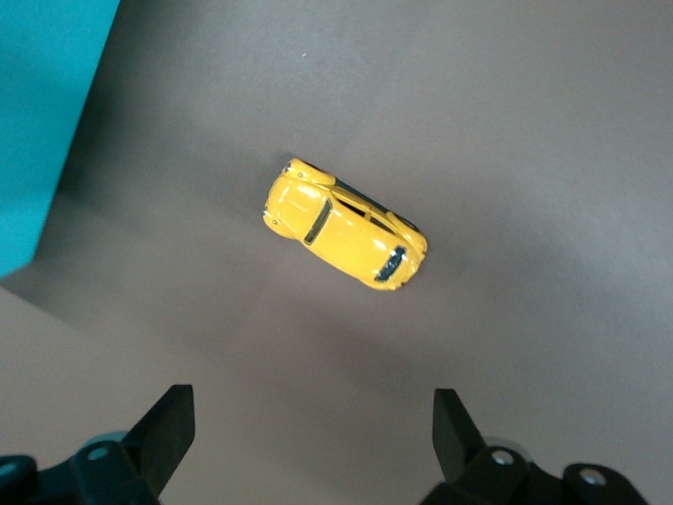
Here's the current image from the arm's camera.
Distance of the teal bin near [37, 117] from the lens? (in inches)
The depth is 9 inches.

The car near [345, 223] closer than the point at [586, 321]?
yes

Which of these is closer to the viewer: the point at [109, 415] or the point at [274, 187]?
The point at [274, 187] sits closer.

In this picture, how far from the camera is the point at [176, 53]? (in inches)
About 10 inches from the camera.

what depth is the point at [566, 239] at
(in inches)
Its depth is about 10 inches.

